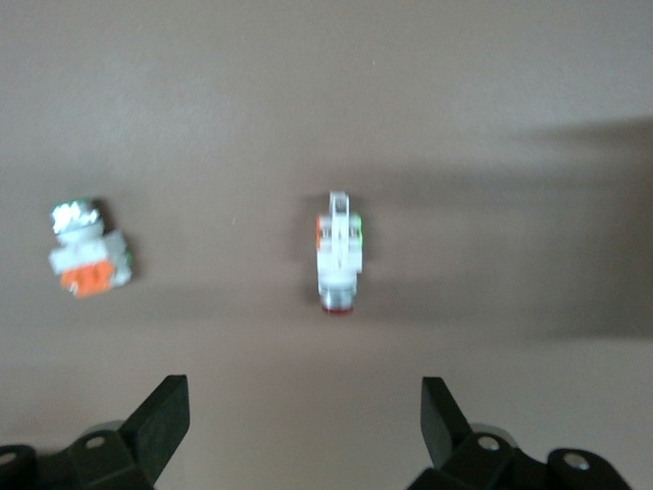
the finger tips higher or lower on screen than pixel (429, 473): Higher
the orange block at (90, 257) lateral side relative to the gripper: Left
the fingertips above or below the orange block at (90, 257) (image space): Below
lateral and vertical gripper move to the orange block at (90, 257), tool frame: 152 millimeters left, 47 millimeters up
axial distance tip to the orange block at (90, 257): 106 millimeters
